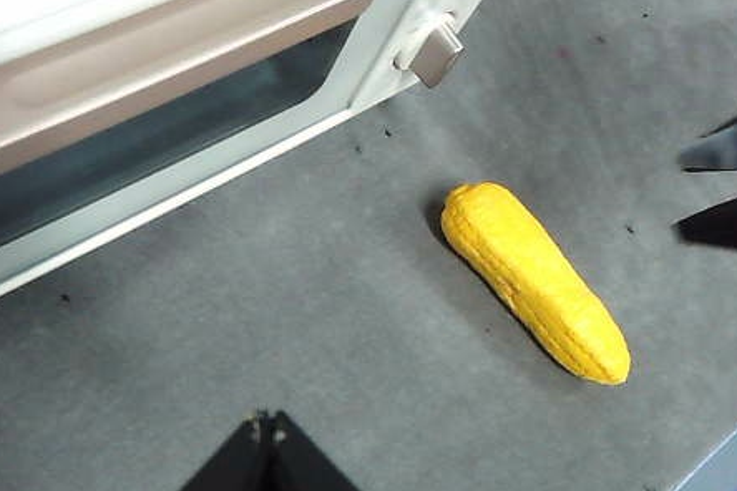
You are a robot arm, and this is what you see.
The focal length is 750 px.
Which of the yellow corn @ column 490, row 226 and the beige handle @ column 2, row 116 is closer to the fingertips of the robot arm?
Answer:
beige handle
